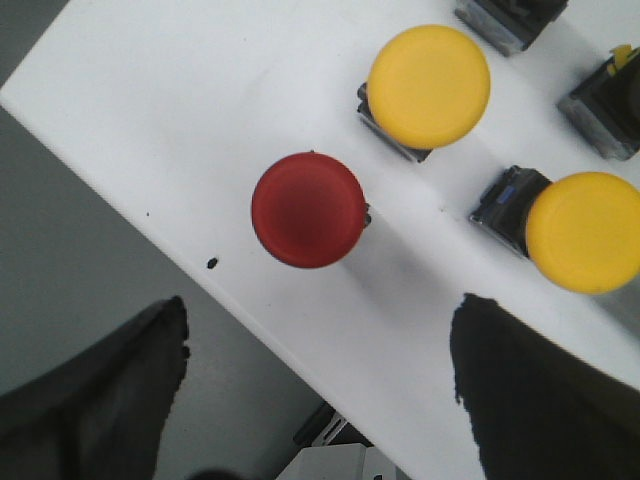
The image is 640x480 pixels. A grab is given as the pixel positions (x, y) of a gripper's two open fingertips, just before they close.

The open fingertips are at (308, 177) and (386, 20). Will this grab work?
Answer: No

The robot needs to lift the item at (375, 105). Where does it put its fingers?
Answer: [[350, 55], [484, 149]]

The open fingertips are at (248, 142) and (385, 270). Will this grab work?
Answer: Yes

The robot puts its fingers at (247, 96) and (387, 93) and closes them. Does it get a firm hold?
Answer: No

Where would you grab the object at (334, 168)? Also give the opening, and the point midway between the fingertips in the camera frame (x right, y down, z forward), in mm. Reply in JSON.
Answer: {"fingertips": [[278, 136], [351, 278]], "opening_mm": 62, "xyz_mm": [-2, -4, 190]}

